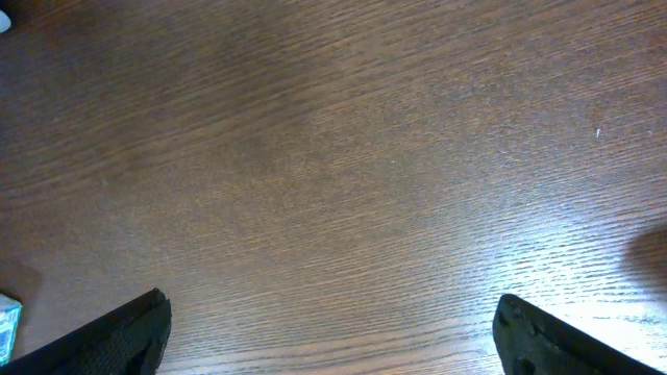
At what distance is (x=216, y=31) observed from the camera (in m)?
0.198

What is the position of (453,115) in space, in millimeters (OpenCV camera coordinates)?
(68, -40, 187)

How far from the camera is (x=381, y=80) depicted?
0.621 ft

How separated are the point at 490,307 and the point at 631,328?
0.255 ft

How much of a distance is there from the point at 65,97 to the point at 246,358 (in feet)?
0.690

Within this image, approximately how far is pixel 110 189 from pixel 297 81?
0.144 meters

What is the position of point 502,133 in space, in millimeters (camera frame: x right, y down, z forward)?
(95, -29, 185)

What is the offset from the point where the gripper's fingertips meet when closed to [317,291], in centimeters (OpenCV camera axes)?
(-0.8, 3.2, 12.0)

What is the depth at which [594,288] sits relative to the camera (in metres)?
0.191

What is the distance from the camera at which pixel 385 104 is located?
19.1 centimetres

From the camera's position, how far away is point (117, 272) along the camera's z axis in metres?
0.232

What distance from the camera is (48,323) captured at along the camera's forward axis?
0.247 m

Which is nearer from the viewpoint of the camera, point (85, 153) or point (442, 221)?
point (442, 221)

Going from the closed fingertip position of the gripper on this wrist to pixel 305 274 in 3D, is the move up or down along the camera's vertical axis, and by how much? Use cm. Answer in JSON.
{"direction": "down", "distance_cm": 2.1}

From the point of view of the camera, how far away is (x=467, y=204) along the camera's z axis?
19.4 cm

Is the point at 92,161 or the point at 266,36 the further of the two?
the point at 92,161

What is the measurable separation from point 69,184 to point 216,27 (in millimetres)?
147

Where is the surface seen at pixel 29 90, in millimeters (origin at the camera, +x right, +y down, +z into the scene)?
(-198, -63, 220)

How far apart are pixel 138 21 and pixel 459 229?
22.9 cm

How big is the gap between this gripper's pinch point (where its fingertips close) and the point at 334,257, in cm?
11.5

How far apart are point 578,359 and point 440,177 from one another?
0.136 m

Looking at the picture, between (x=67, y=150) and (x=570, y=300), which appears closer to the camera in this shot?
(x=570, y=300)

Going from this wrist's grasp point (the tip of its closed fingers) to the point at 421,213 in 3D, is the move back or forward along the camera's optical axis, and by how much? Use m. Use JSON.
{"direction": "forward", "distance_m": 0.103}

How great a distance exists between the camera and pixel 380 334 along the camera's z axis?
0.700 ft

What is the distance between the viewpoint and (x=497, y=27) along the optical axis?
0.581 ft
